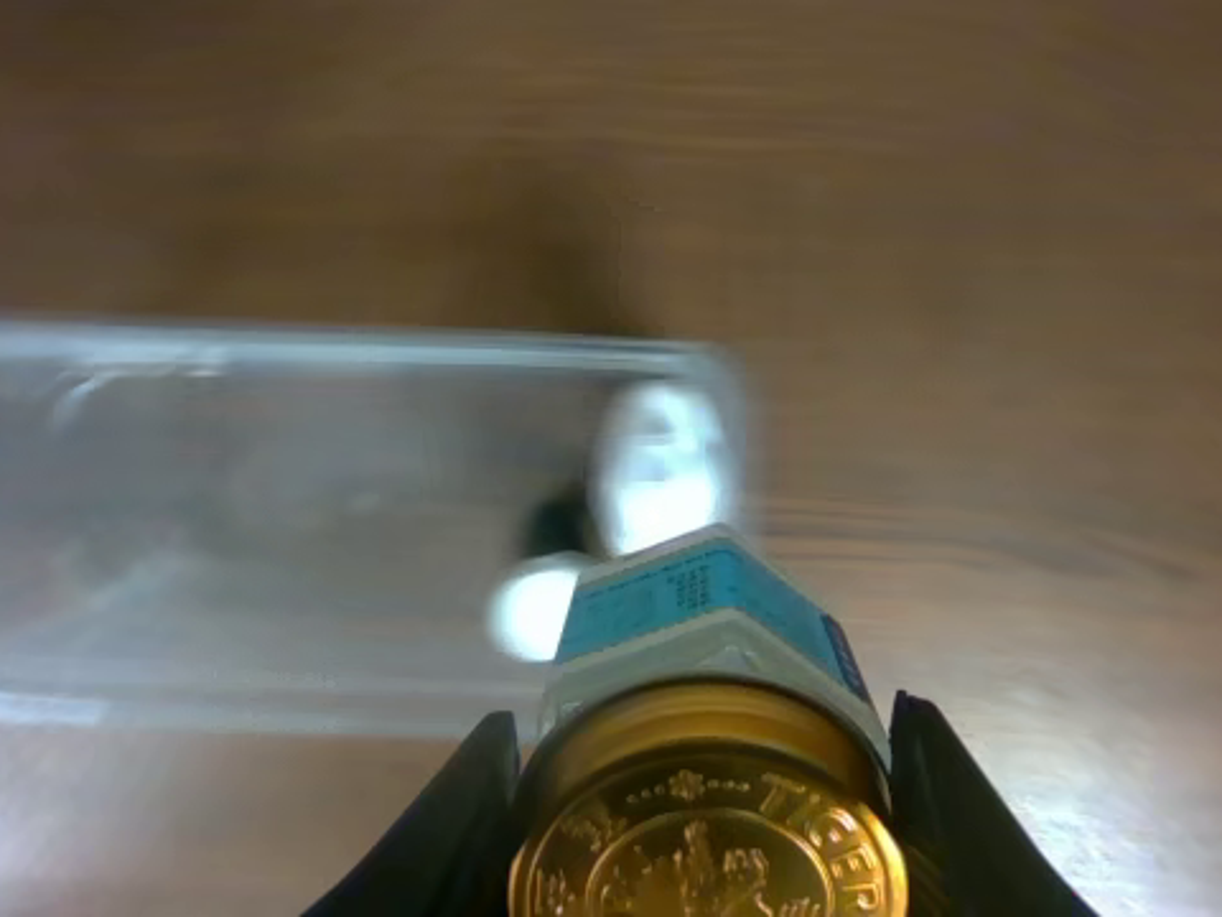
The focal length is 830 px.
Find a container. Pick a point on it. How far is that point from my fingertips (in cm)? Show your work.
Where the fingertips would meet: at (655, 759), depth ≈ 9.5 cm
Container: at (192, 518), depth ≈ 37.5 cm
Forward = object depth - fingertip depth = 37.5 - 9.5 = 28.0 cm
Right of the fingertips ≈ -21.2 cm
Down from the fingertips ≈ -0.6 cm
Total distance = √(forward² + right² + down²) = √(28.0² + (-21.2)² + (-0.6)²) = 35.1 cm
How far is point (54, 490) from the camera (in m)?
0.375
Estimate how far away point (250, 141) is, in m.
0.363
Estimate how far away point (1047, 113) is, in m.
0.355
